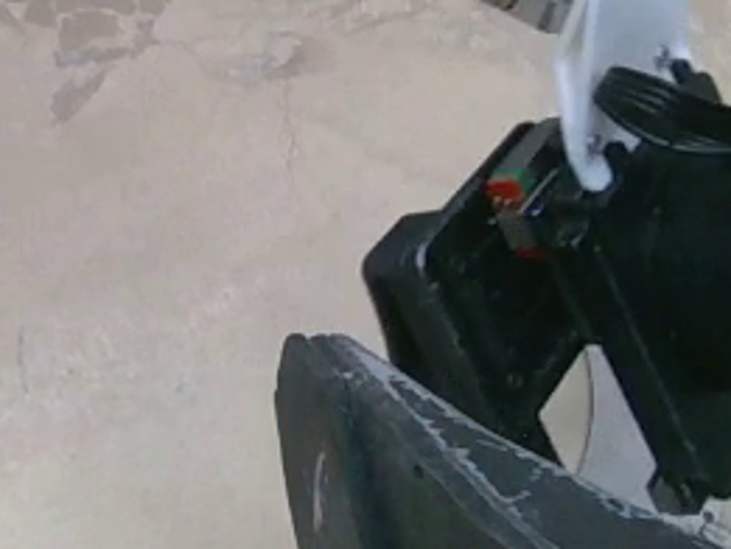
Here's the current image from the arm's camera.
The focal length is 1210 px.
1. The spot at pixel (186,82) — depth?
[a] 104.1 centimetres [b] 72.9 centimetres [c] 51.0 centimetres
[c]
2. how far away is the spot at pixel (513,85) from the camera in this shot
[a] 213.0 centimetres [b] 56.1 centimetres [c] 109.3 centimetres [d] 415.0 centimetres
[b]
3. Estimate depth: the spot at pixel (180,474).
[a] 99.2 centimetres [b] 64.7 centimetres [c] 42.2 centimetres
[c]
